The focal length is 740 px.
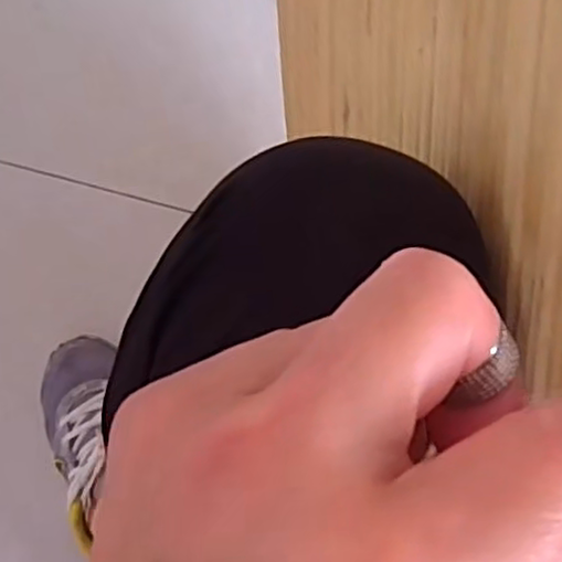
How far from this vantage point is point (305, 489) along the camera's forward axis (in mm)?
107

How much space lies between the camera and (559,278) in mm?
239

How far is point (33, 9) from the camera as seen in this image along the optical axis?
0.756 m

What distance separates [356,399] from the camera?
0.117m

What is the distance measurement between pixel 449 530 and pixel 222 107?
665mm

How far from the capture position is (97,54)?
0.759m

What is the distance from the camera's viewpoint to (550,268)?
24.4 centimetres

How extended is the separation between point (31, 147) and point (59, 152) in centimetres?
3.0

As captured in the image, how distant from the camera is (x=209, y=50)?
74.5cm

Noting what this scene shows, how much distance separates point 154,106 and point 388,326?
0.667 meters

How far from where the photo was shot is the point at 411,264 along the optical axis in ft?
0.430

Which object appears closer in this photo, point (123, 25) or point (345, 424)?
point (345, 424)

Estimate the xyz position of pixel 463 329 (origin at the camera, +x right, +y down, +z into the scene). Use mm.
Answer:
(31, 8, 129)

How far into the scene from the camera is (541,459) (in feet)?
0.373

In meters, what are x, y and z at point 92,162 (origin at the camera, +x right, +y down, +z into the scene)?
(-0.196, -0.122, 0.744)

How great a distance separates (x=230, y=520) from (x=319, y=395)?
0.023 meters

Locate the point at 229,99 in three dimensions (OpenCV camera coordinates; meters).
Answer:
(-0.053, -0.182, 0.728)

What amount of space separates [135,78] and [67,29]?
95 millimetres

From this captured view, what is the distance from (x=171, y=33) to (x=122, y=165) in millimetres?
150
